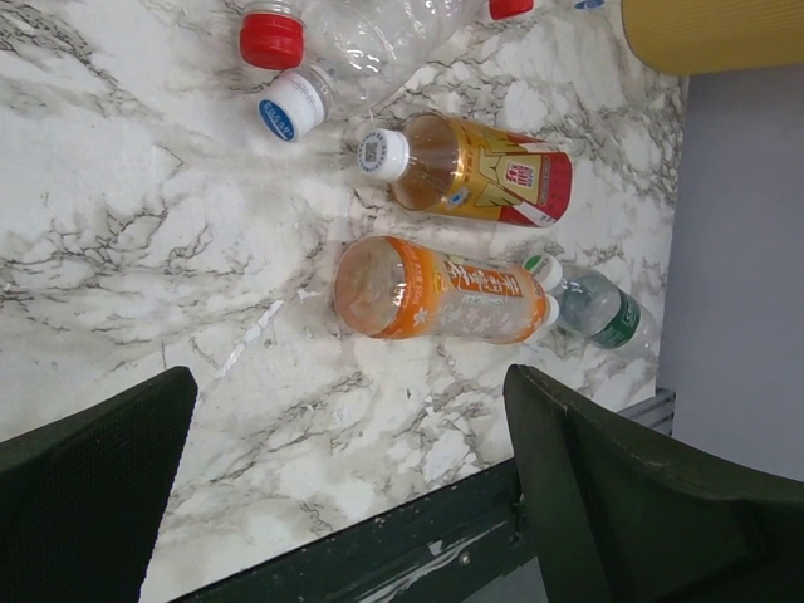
L/R of the orange bottle at 440,292 w.r.t. gripper - Right.
TCP approach offset of the orange bottle at 440,292 - 14.5 cm.
